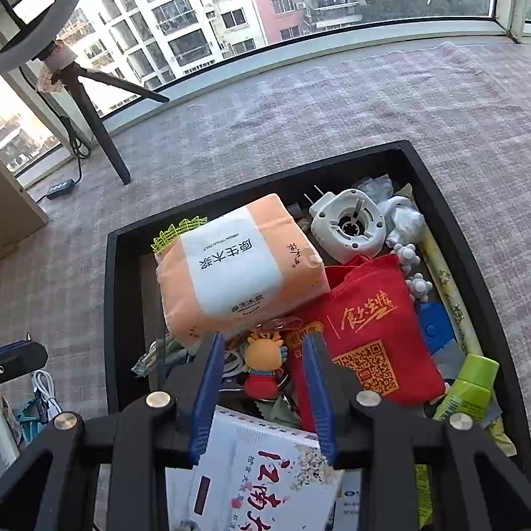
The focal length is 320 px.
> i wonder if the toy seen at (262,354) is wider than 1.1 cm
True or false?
True
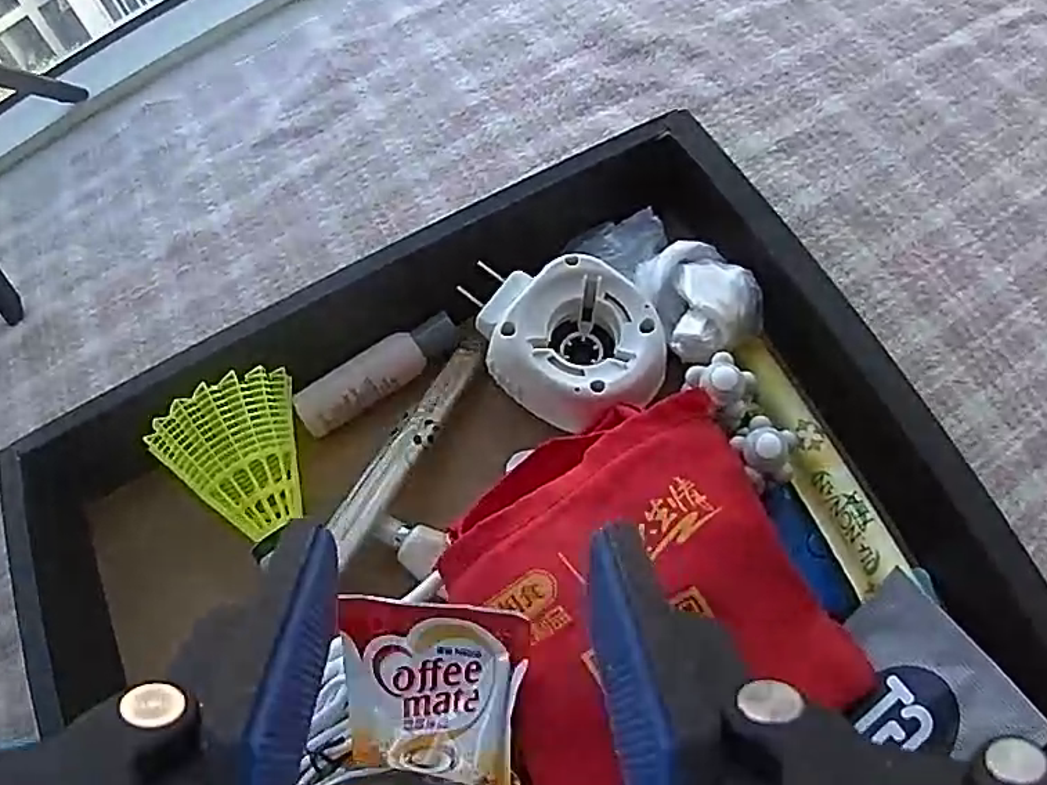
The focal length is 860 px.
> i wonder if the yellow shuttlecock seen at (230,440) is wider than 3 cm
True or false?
True
